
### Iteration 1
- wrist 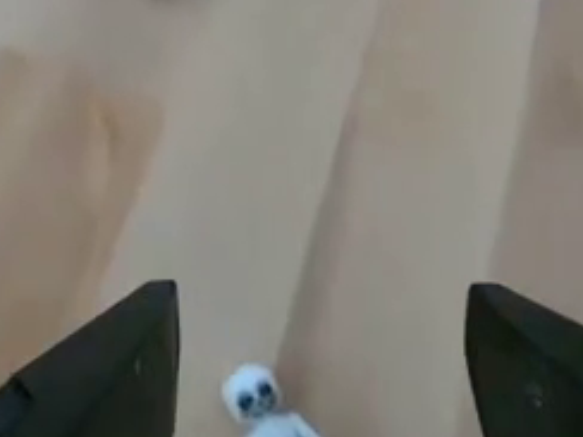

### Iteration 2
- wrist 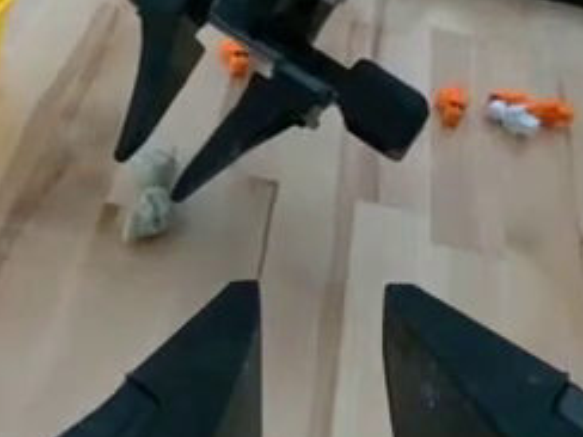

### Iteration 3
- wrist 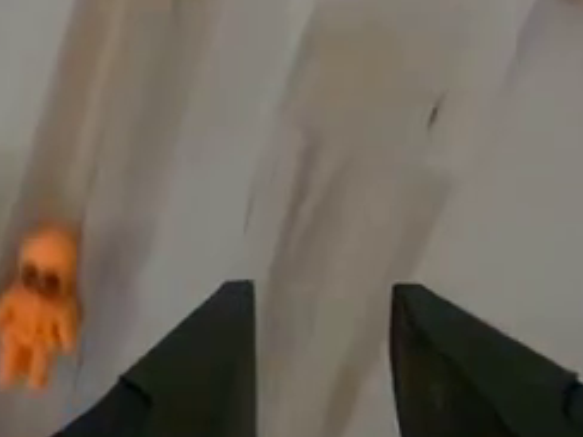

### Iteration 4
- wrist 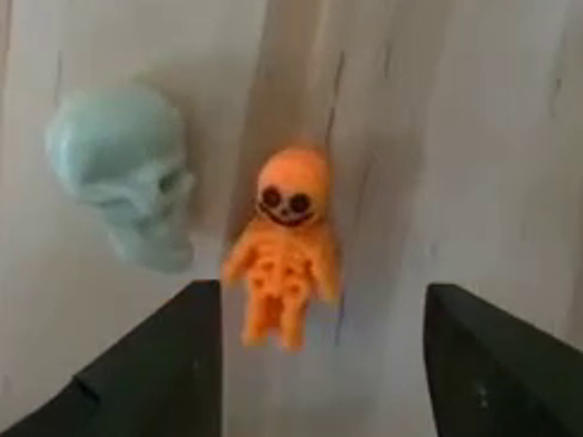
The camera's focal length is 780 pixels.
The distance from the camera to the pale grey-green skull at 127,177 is 126 mm.
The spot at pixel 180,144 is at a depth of 129 mm.
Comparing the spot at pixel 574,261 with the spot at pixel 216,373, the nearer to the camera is the spot at pixel 216,373.
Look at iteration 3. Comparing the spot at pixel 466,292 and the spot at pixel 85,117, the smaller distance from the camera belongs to the spot at pixel 85,117.
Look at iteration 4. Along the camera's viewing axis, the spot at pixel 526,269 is 135 mm out.
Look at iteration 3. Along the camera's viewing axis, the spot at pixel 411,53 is 162 mm out.
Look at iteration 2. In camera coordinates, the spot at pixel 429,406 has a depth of 88 mm.
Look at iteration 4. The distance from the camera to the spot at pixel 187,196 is 133 mm.
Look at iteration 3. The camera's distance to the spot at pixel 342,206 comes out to 172 mm.
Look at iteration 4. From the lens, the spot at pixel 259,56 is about 126 mm away.
